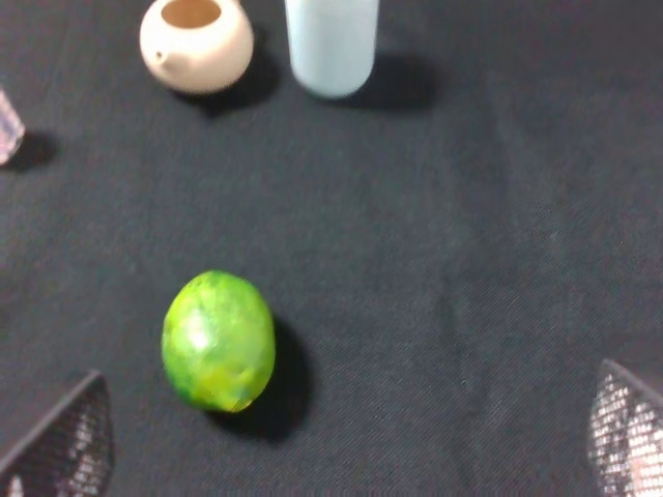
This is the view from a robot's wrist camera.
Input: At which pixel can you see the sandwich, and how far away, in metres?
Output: I can't tell, because I don't see any sandwich.
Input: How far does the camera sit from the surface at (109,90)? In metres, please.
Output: About 0.51 metres.
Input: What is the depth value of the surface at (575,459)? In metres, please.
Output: About 0.35 metres.
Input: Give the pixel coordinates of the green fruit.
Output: (219,341)
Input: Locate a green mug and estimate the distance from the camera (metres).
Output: No green mug in view, so I can't say.
